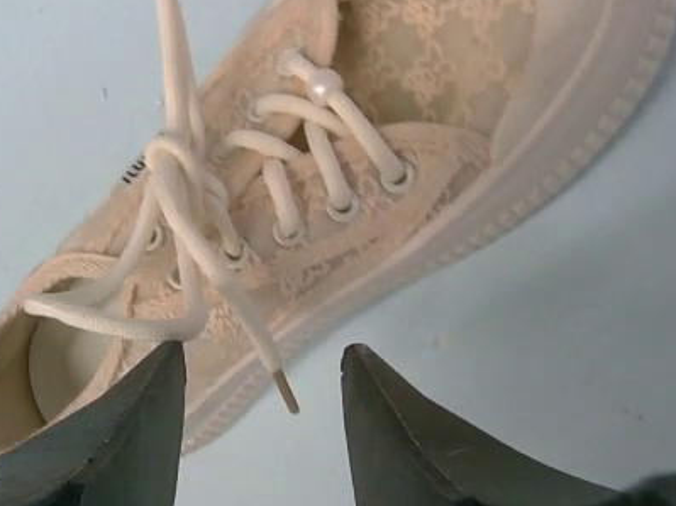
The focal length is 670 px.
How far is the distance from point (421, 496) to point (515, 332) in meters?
0.15

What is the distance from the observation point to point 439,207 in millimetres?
179

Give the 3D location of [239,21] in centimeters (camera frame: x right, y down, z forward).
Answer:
(-3.7, -8.8, 25.1)

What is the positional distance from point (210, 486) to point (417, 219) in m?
0.15

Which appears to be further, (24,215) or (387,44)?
(24,215)

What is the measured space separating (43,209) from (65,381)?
0.10 meters

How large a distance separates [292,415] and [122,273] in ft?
0.31

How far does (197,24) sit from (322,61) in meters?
0.10

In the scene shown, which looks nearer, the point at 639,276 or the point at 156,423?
the point at 156,423

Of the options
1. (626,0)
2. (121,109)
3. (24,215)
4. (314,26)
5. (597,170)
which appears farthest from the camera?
(24,215)

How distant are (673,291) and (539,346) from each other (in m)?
0.04

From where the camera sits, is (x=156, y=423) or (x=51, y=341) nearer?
(x=156, y=423)

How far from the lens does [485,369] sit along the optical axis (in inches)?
8.58

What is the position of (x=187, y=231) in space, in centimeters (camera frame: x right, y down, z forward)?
(-3.8, -0.5, 16.3)

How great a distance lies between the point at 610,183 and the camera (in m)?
0.20

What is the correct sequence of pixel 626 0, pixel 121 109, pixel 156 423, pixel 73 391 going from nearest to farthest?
pixel 156 423, pixel 626 0, pixel 73 391, pixel 121 109

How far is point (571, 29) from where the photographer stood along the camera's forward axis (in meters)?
0.16

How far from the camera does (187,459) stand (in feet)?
0.85

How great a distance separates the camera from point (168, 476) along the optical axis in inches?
4.67

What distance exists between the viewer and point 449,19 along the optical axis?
182 mm

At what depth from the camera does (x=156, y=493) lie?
0.351 feet

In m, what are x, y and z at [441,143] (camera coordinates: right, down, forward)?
(0.026, -0.028, 0.172)

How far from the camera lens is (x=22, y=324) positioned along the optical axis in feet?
0.70
